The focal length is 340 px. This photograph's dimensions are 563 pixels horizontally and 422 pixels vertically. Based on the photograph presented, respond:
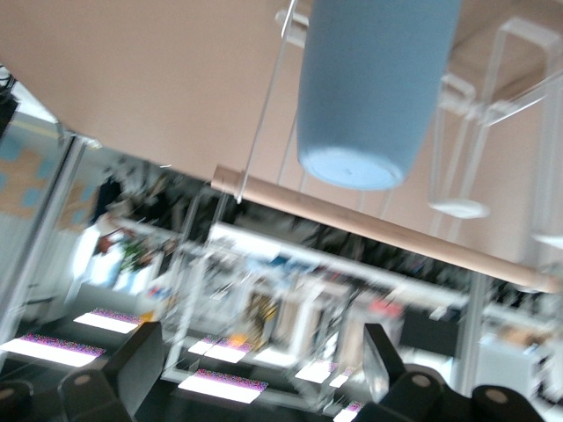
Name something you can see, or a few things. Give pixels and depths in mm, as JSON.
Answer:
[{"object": "light-blue cup", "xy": [375, 89], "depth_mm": 138}, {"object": "cup holder", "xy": [457, 207], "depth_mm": 182}]

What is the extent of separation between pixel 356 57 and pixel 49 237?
87.5 centimetres

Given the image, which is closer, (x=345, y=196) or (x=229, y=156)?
(x=229, y=156)

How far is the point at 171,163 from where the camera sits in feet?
2.738

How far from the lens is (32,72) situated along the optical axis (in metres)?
0.536

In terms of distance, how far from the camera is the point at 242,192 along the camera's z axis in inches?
7.75

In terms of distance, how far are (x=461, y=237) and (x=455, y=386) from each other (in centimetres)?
46.7

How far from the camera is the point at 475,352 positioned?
0.951 meters

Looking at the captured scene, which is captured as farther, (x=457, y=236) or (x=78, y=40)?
(x=457, y=236)

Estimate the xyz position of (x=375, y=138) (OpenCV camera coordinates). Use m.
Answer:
(0.037, -0.031, 0.139)

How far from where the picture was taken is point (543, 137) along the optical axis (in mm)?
280

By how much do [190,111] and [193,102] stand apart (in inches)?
1.40

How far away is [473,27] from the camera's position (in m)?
0.256

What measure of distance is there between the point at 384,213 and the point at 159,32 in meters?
0.573

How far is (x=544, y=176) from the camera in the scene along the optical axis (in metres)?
0.260

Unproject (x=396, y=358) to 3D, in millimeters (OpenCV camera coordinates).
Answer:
(39, 50, 118)

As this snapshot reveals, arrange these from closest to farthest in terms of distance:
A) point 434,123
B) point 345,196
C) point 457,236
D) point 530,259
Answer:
point 530,259 < point 434,123 < point 345,196 < point 457,236

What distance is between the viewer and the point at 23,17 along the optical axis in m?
0.398
